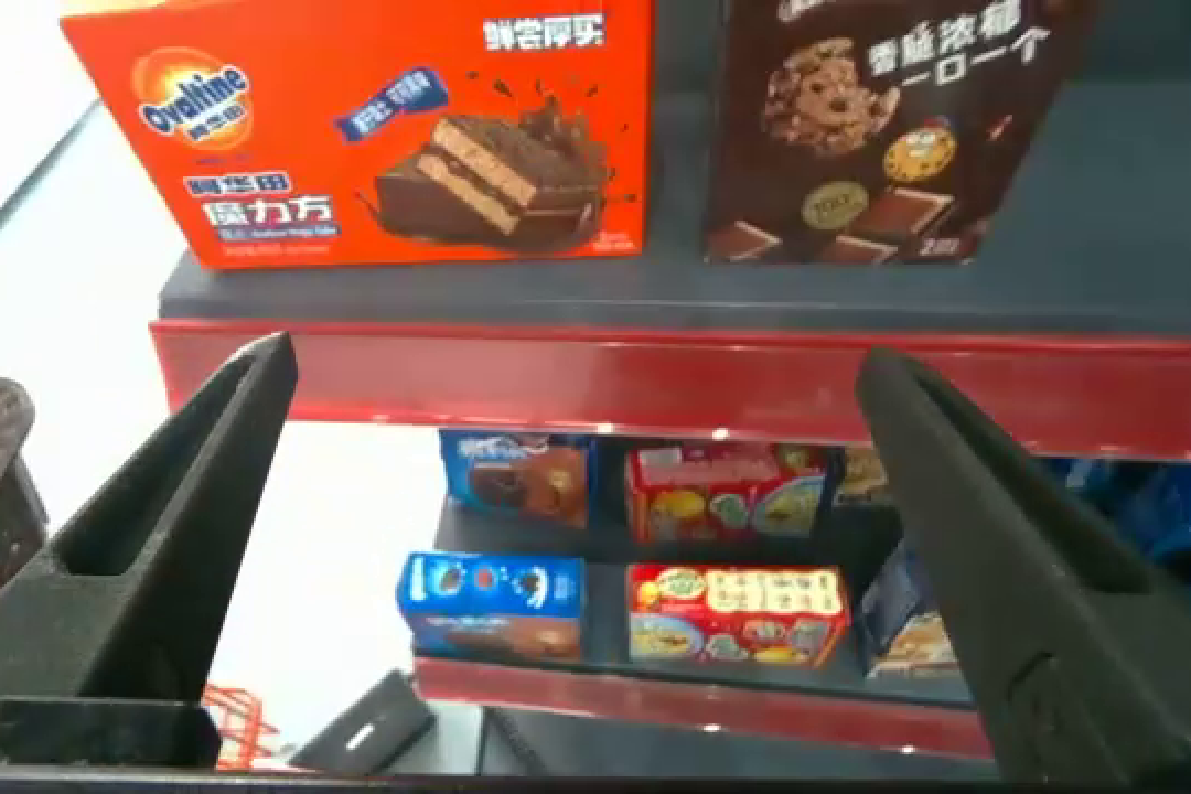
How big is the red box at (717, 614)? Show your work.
Actual span ≈ 13.9 cm
Edges: (629, 613), (847, 617)
Apparent span = √((847 - 629)² + (617 - 613)²) = 218 px
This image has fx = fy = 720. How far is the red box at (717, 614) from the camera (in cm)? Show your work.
Distance = focal length × actual span / apparent span = 720 × 13.9 / 218 = 45.9 cm
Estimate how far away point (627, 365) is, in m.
0.243
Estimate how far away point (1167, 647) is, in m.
0.072
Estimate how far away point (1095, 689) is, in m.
0.074
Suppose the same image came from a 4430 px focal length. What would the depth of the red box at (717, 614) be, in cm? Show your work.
Distance = focal length × actual span / apparent span = 4430 × 13.9 / 218 = 282.5 cm
